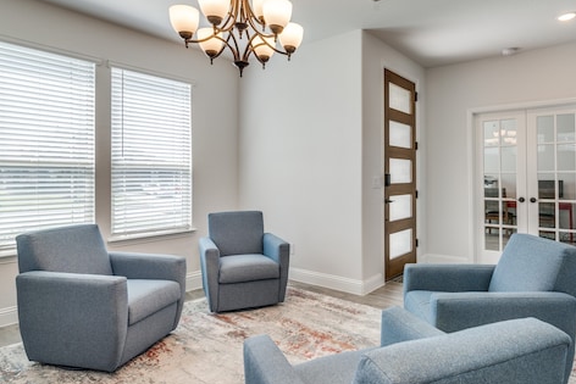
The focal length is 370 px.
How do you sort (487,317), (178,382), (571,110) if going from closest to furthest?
1. (487,317)
2. (178,382)
3. (571,110)

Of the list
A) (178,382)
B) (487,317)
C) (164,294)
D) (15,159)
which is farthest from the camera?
(15,159)

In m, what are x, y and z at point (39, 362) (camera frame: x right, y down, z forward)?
(-1.54, 1.07, 2.49)

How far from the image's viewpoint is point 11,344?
284 centimetres

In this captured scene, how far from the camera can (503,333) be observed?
33.4 inches

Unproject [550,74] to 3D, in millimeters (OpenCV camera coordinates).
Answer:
(3007, -1338, 3884)

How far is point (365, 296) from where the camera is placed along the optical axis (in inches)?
143

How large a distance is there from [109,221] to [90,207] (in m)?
0.21

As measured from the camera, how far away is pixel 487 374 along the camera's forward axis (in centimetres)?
76

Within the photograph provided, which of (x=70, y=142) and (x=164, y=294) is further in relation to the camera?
(x=70, y=142)

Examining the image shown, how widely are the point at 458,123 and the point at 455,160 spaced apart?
0.48 meters

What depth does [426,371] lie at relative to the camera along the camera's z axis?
715 mm

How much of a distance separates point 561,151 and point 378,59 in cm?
237

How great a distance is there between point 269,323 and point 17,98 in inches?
108

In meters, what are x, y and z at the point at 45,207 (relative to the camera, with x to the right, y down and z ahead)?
(-2.06, 0.13, 3.37)

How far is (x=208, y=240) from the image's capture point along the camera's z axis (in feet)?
11.7

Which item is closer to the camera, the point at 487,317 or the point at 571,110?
the point at 487,317

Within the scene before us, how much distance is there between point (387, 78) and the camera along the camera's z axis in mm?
4051

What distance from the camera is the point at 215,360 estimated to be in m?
2.46

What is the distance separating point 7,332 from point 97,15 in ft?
9.13

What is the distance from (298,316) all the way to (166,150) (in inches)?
90.9

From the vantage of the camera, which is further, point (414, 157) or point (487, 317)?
point (414, 157)

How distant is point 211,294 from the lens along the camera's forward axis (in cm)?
324
